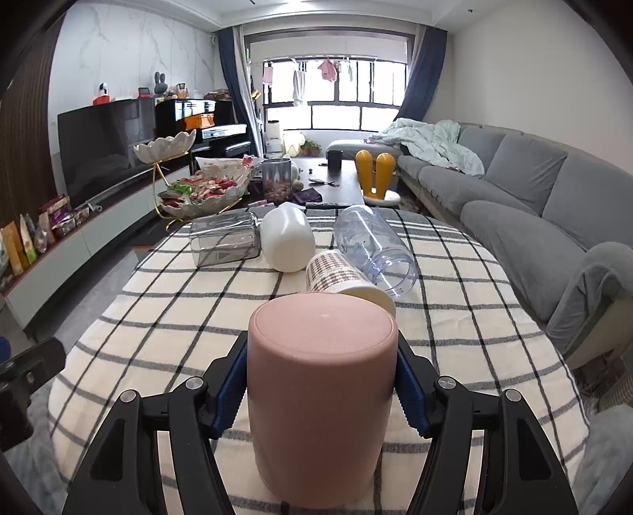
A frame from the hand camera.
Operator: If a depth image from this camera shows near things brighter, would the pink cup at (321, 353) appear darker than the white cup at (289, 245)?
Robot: no
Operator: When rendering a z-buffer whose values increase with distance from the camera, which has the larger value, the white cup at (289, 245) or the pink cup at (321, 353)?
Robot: the white cup
